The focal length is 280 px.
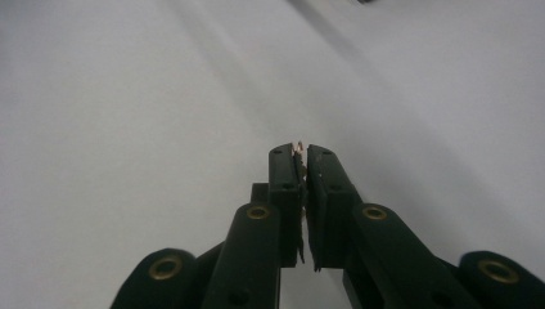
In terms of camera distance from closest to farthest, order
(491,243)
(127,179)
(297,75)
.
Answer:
(491,243) → (127,179) → (297,75)

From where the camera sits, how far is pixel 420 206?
0.426 ft

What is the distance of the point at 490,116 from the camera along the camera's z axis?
0.147 meters

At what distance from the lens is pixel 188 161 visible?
0.146 metres

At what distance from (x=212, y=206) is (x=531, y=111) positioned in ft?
0.568

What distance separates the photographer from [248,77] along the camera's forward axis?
166mm

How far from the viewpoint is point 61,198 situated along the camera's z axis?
141 mm

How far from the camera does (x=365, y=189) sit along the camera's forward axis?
135mm

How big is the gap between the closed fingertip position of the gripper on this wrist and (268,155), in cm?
3.5

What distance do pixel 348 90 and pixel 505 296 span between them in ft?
0.411

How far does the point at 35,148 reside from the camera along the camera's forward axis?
6.07 inches

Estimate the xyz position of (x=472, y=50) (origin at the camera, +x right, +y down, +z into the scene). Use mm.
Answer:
(119, -62, 165)

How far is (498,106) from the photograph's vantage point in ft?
0.489

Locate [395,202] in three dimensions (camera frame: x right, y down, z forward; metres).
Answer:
(0.058, 0.023, 0.131)

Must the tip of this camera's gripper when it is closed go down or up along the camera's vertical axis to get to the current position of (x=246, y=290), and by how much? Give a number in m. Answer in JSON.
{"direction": "down", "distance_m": 0.017}

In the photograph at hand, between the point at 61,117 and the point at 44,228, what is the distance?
6.4 centimetres

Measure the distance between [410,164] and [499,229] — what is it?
46 millimetres

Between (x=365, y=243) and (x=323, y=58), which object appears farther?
(x=323, y=58)

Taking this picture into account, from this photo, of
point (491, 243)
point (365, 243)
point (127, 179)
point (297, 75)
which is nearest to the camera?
point (365, 243)

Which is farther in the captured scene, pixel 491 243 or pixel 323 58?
pixel 323 58

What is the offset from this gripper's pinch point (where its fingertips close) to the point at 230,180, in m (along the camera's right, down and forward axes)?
(-0.029, 0.007, 0.028)

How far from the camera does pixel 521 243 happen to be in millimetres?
121

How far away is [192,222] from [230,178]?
0.091 feet

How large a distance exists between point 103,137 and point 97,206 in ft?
0.130

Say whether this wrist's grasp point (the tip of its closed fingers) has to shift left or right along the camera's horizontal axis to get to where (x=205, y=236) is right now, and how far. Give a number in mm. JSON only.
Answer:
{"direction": "left", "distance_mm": 40}

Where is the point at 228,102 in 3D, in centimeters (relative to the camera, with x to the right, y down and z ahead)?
(-2.5, -3.0, 16.0)

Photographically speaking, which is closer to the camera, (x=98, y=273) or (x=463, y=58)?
(x=98, y=273)
